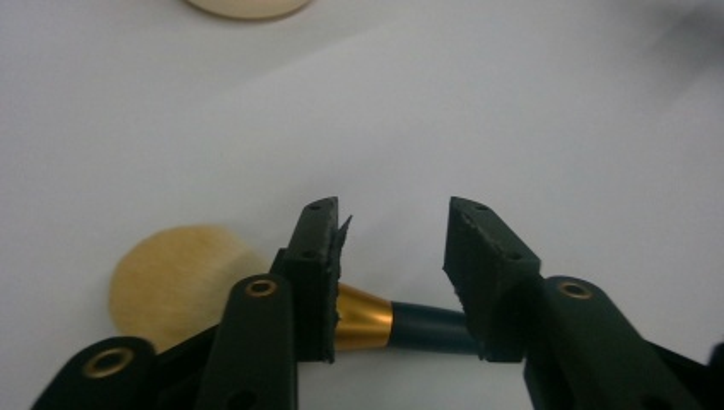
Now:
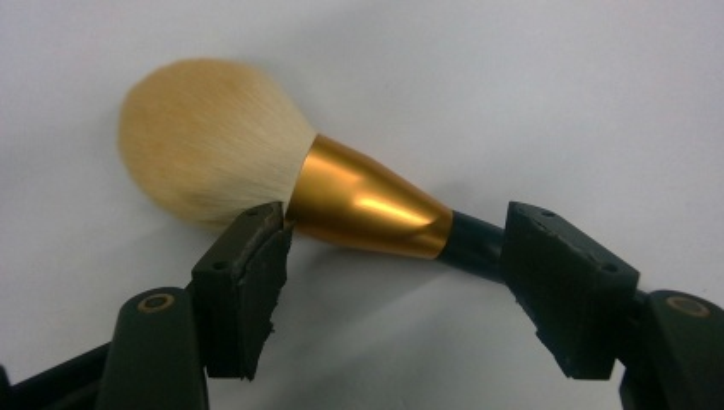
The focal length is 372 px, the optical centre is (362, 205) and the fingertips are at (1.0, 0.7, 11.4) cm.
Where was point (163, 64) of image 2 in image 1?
[146, 236]
